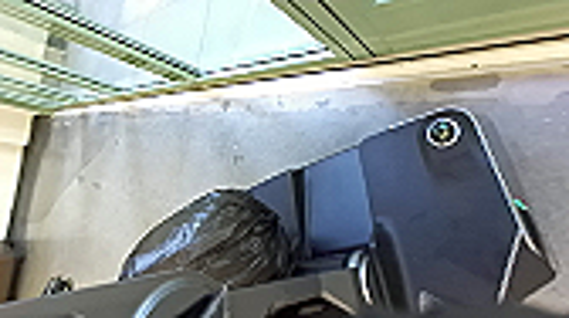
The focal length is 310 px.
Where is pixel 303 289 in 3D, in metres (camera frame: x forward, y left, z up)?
(0.470, -0.030, -0.201)

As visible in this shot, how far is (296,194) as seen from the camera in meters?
0.781

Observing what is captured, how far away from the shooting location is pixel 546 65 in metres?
0.699

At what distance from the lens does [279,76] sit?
1.236m

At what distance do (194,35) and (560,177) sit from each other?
1.685 m

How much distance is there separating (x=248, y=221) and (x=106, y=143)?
216.1 cm

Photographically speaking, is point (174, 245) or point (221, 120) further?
point (221, 120)

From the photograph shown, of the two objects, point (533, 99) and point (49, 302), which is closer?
point (49, 302)

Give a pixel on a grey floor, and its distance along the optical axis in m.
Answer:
[279,137], 1.189 m

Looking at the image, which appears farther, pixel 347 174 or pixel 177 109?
pixel 177 109

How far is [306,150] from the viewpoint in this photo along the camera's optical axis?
109.4cm

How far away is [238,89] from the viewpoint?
4.572 ft

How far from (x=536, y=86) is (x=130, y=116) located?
7.090 ft

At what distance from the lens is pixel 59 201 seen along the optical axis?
2797 millimetres

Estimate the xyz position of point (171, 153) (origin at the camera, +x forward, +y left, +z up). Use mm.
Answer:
(1689, 622, 29)

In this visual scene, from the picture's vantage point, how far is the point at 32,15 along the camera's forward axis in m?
1.027

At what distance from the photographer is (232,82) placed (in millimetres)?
1413

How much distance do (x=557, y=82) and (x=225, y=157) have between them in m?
1.132
